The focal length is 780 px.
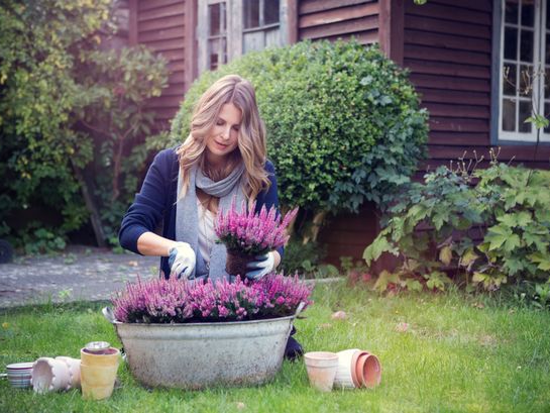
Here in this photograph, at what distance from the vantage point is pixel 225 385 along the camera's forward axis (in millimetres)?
3241

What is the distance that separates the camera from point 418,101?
664 centimetres

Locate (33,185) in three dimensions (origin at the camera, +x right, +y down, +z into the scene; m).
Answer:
(-2.70, -0.24, 8.76)

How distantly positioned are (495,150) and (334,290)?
111 inches

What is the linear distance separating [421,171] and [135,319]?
445 cm

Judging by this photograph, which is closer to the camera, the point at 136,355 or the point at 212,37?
the point at 136,355

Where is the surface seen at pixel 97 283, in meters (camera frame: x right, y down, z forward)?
(-1.46, 0.63, 6.43)

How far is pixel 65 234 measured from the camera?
940 cm

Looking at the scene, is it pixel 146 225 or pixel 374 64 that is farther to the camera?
pixel 374 64

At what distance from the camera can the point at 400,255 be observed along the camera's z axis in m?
6.72

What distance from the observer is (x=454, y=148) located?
7435mm

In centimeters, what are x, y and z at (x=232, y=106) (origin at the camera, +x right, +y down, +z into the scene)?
(-19, -46, 357)

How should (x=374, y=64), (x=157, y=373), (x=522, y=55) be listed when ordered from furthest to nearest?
1. (x=522, y=55)
2. (x=374, y=64)
3. (x=157, y=373)

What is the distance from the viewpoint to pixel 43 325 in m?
4.70

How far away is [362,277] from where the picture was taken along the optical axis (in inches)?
252

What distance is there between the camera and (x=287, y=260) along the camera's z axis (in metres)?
6.94

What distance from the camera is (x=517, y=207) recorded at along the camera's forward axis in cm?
604

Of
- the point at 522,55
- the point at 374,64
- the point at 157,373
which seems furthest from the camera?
the point at 522,55

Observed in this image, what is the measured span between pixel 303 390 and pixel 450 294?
2557 mm

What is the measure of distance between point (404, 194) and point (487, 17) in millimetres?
2654

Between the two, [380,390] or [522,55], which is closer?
[380,390]

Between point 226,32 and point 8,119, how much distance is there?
8.58ft

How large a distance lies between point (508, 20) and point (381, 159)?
8.92 ft
